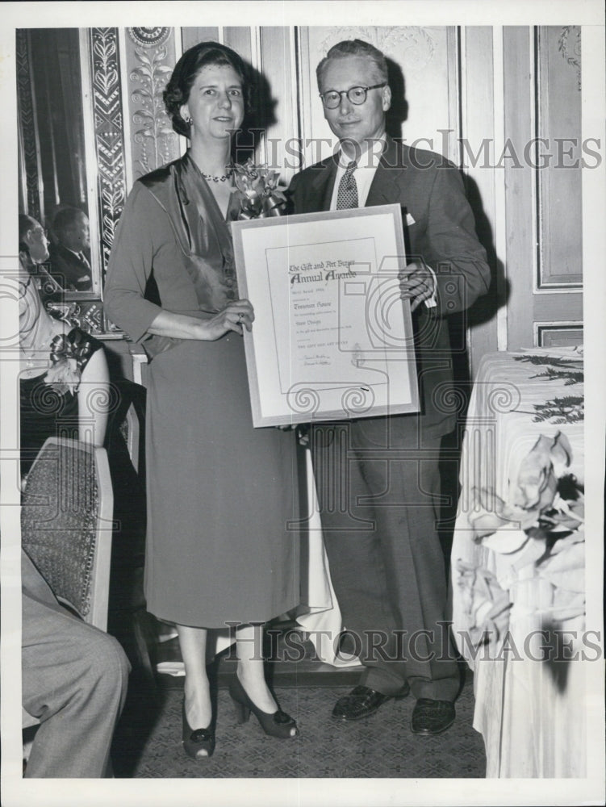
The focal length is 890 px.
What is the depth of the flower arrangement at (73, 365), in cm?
221.1
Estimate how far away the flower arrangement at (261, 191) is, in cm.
213.5
